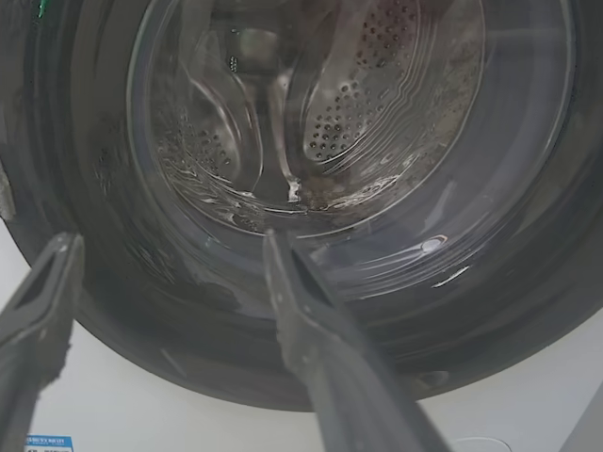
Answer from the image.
[INFO] farther from viewpoint the surface at (x=217, y=325) vs the surface at (x=35, y=163): the surface at (x=217, y=325)
[INFO] the surface at (x=434, y=186) depth from viewpoint: 17 in
[INFO] the surface at (x=154, y=337) distance from lens: 14 in
[INFO] Distance (the surface at (x=217, y=325), the surface at (x=35, y=163)): 7 in
[INFO] the surface at (x=577, y=444) camera range: 29 in
[INFO] the surface at (x=109, y=8) camera range: 10 in
[INFO] depth to the surface at (x=208, y=344): 15 in
